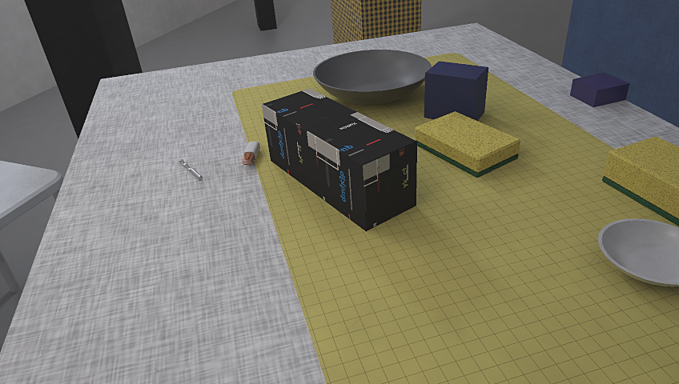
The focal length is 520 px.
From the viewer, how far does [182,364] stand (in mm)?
382

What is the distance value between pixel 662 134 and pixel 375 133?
1.220 ft

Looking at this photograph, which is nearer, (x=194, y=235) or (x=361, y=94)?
(x=194, y=235)

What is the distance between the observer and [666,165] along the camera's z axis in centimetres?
49.2

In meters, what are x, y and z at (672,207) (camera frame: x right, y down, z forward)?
(0.305, 0.014, 0.472)

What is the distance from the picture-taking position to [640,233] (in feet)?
1.495

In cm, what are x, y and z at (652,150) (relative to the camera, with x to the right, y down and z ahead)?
(31.5, -4.2, 51.7)

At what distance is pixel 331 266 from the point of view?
46.0 cm

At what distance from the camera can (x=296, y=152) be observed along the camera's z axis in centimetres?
55.8

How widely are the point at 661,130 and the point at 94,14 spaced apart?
47.20 inches

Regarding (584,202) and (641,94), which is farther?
(641,94)

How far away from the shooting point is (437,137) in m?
0.597

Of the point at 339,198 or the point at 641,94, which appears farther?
the point at 641,94

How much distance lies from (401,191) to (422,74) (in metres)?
0.319

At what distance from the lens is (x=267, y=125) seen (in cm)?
59.3

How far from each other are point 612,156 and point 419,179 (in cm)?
19.4

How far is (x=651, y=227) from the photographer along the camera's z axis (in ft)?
1.490
